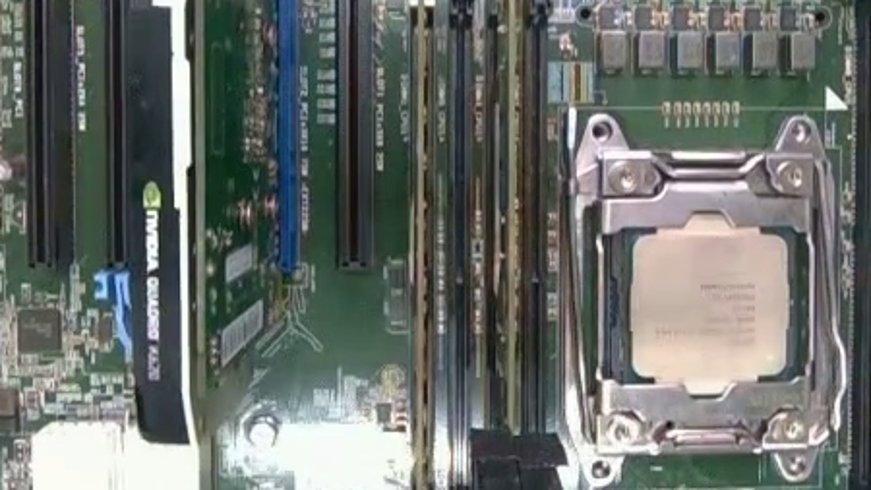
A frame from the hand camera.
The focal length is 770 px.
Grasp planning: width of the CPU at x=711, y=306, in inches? 1.7 in
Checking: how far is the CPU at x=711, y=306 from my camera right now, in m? 0.206 m
